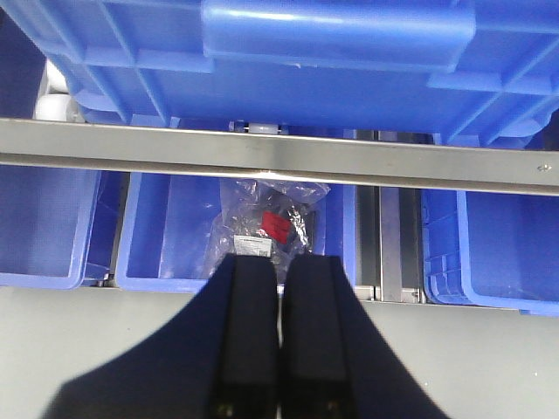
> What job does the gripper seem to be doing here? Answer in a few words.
Picking a bagged item from a bin
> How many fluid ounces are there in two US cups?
Two US cups hold 16 US fluid ounces.
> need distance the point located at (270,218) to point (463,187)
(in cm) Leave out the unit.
46.5
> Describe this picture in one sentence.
A dark gripper points toward a clear plastic bag with something red in it, lying in a blue bin below a metal rail, with more blue bins around it.
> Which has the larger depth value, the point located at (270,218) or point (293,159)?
point located at (270,218)
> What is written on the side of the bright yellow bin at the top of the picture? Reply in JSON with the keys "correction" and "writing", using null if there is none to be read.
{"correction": "The bin at the top is blue, not yellow.", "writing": null}
